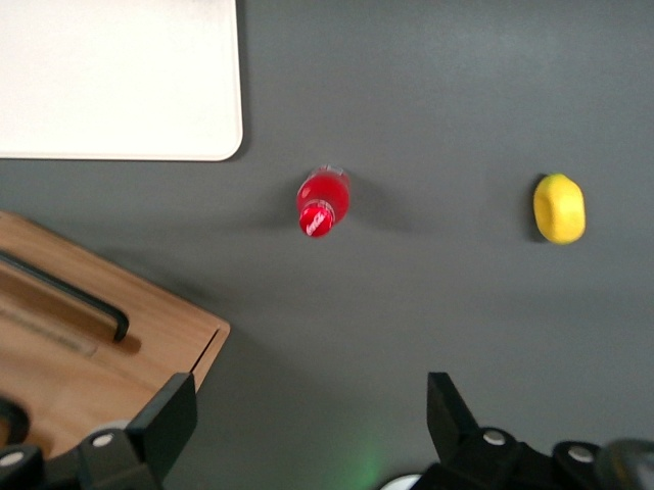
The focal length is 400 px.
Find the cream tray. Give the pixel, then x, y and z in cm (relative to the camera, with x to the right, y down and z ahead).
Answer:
[111, 77], at (-25.4, -19.5, 45.0)

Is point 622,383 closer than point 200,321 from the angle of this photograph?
No

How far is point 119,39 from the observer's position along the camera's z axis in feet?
1.436

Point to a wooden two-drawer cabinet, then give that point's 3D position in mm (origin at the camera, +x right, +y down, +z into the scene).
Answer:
[83,346], at (-246, 100, 386)

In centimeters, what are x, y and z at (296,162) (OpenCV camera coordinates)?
(-4.2, -10.0, 47.8)

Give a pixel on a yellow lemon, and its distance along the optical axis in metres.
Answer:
(560,208), 0.440 metres

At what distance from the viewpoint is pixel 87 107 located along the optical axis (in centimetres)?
46.1

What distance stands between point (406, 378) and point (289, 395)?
17.4cm

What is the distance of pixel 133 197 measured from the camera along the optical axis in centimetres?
49.6

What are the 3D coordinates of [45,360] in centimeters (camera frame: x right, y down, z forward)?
(-25.9, 10.5, 35.3)

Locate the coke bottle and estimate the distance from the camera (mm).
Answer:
(323, 198), 345 mm

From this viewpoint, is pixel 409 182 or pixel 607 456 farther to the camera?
pixel 409 182

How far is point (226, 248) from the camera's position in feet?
1.687

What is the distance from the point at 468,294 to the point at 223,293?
0.331 meters

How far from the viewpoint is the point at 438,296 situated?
0.528 metres

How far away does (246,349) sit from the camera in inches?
22.10

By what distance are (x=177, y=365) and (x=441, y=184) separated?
0.371 m

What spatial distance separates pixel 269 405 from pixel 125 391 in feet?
0.875

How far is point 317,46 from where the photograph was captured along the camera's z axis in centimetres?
43.7

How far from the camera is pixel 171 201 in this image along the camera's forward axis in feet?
1.629

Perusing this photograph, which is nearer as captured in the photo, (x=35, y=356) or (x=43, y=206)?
(x=35, y=356)
